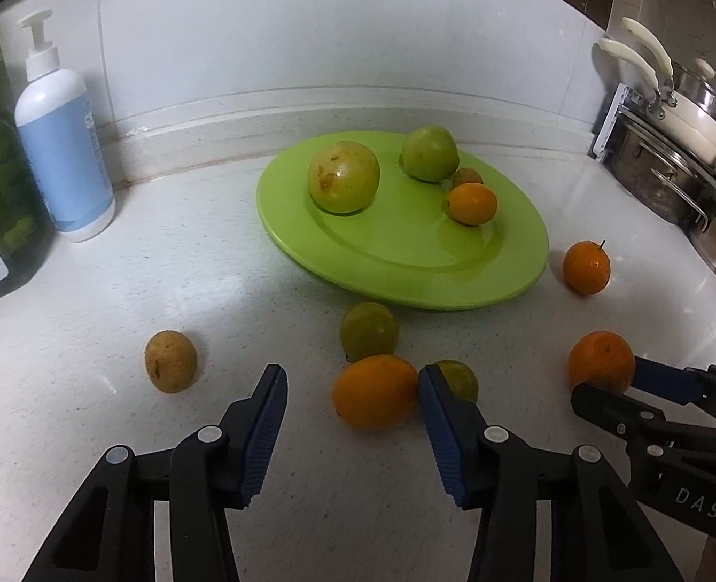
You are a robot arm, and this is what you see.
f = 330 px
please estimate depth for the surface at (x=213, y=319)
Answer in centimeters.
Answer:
16.5 centimeters from the camera.
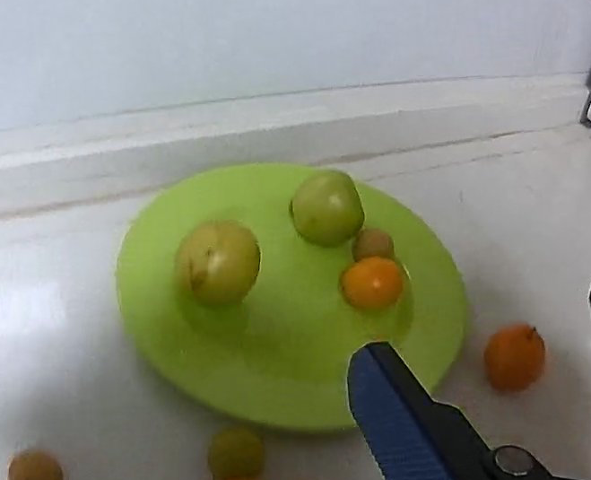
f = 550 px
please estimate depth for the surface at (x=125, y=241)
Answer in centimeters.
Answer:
33.4 centimeters from the camera.
